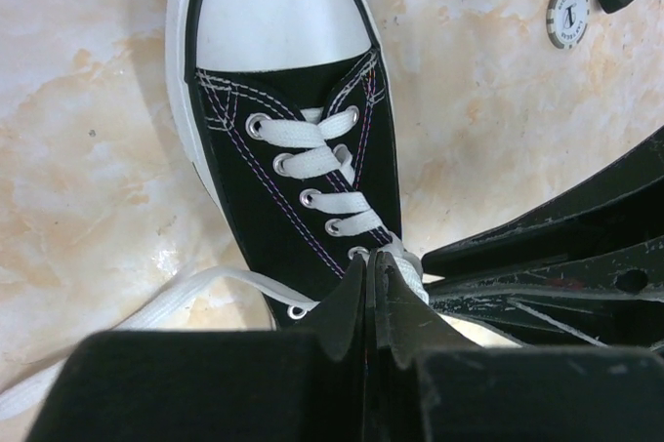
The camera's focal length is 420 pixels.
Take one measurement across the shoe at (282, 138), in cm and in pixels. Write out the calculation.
Real span ≈ 8.7 cm
Edge pixels: (187, 155), (391, 119)
Apparent span = √((391 - 187)² + (155 - 119)²) = 207 px
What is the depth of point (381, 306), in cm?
9.5
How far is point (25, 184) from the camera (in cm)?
14.8
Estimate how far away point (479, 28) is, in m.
0.239
